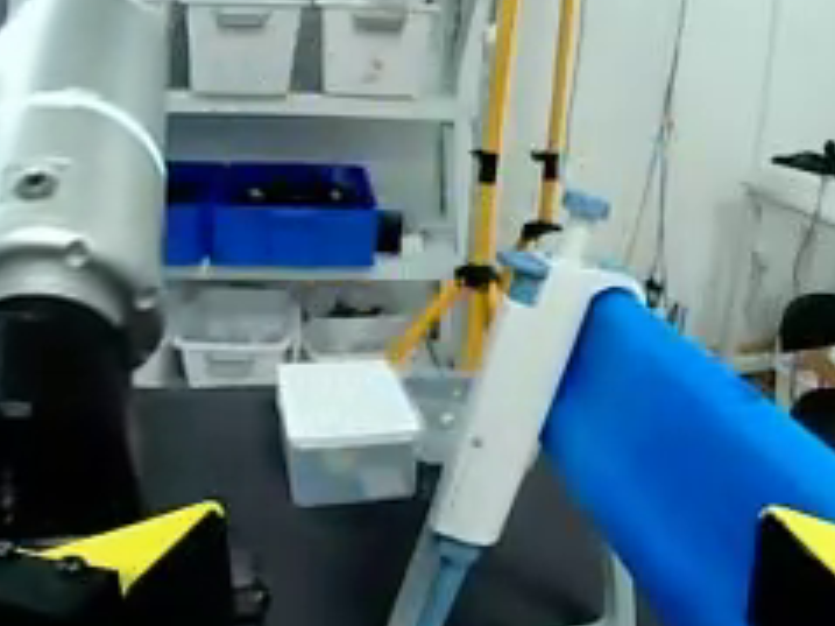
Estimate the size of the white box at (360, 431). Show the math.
Actual size ~ 10.7 cm
Edges: (283, 437), (422, 428)
Apparent size = sqrt((422 - 283)**2 + (437 - 428)**2) = 139 px
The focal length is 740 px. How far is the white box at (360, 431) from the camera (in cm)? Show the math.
Depth = focal length * actual size / apparent size = 740 * 10.7 / 139 = 57.0 cm
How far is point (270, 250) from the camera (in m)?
1.736
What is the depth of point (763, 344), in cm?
293.7
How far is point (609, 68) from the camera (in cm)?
246.1
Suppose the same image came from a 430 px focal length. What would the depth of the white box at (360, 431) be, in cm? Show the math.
Depth = focal length * actual size / apparent size = 430 * 10.7 / 139 = 33.1 cm
